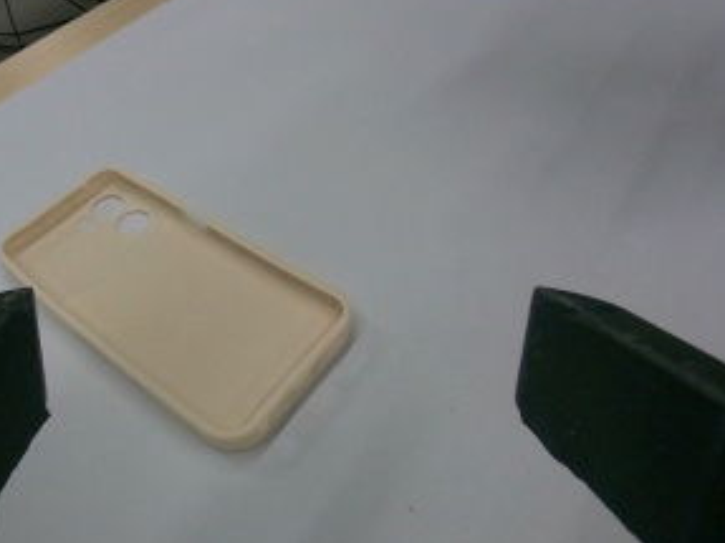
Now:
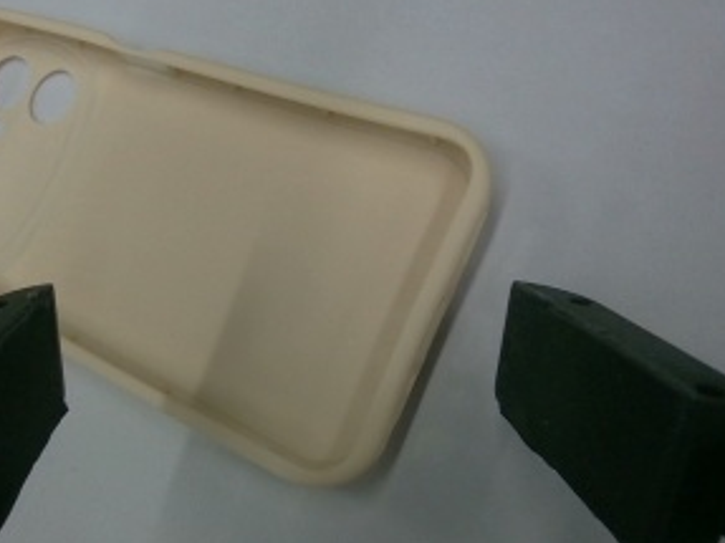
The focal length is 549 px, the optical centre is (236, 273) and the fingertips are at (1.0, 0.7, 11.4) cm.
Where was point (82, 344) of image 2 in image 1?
[106, 342]
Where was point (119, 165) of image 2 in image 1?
[160, 266]
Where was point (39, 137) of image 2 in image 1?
[115, 240]
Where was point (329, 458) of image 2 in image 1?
[228, 432]
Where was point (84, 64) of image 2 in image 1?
[158, 212]
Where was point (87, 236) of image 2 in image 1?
[127, 295]
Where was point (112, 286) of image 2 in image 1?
[132, 322]
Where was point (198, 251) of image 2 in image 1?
[189, 318]
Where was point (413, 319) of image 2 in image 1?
[295, 378]
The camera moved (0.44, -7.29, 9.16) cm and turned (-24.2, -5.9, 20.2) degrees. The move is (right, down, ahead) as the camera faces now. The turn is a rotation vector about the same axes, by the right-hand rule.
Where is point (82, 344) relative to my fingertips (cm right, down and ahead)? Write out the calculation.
Same point in image 1: (106, 342)
Lens distortion: small
Corrected for the turn = (106, 342) rotated by (24.2, 5.9, -20.2) degrees = (153, 142)
Parallax in y = 142 − 344 = -202 px
Pixels from centre = 142 − 273 = -131 px
Depth = (focal length × move down − pixels from centre × move ahead) ÷ parallax = (549 × (-7.29) − (-131) × 9.16) ÷ (-202) = (-4002.21 − (-1199.96)) ÷ (-202) = -2802.25 ÷ (-202) = 13.9 cm
Right of the camera = (x − centre x) × depth ÷ focal length = (82 − 236) × 13.9 ÷ 549 = -3.9 cm
Down from the camera = (y − centre y) × depth ÷ focal length = (344 − 273) × 13.9 ÷ 549 = 1.8 cm
Offset = (right, down, depth) − fingertips = (-3.9, 1.8, 13.9) − (1.0, 0.7, 11.4) = (-4.9, 1.1, 2.5) cm
If I closed now, would that point be between the fingertips? no
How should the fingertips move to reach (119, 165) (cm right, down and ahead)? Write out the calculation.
Same point in image 1: (160, 266)
Lens distortion: small
Corrected for the turn = (160, 266) rotated by (24.2, 5.9, -20.2) degrees = (172, 44)
Parallax in y = 44 − 165 = -121 px
Pixels from centre = 44 − 273 = -229 px
Depth = (focal length × move down − pixels from centre × move ahead) ÷ parallax = (549 × (-7.29) − (-229) × 9.16) ÷ (-121) = (-4002.21 − (-2097.64)) ÷ (-121) = -1904.57 ÷ (-121) = 15.7 cm
Right of the camera = (x − centre x) × depth ÷ focal length = (119 − 236) × 15.7 ÷ 549 = -3.3 cm
Down from the camera = (y − centre y) × depth ÷ focal length = (165 − 273) × 15.7 ÷ 549 = -3.1 cm
Offset = (right, down, depth) − fingertips = (-3.3, -3.1, 15.7) − (1.0, 0.7, 11.4) = (-4.3, -3.8, 4.3) cm
If I closed now, would that point be between the fingertips? no
